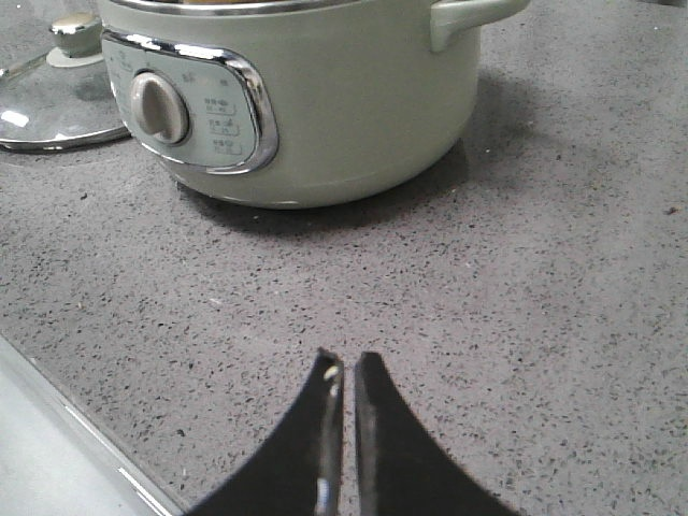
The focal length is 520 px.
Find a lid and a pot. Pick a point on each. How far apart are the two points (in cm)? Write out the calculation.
Lid: at (58, 106), depth ≈ 47.3 cm
Pot: at (290, 102), depth ≈ 26.6 cm
Gap in the image plane ≈ 23.5 cm
Depth gap = 47.3 - 26.6 = 20.7 cm
Straight-line distance = √(gap in the image plane² + depth gap²) = √(23.5² + 20.7²) = 31.3 cm
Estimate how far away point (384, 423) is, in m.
0.083
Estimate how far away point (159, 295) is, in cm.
29.7
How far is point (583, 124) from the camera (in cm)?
39.2
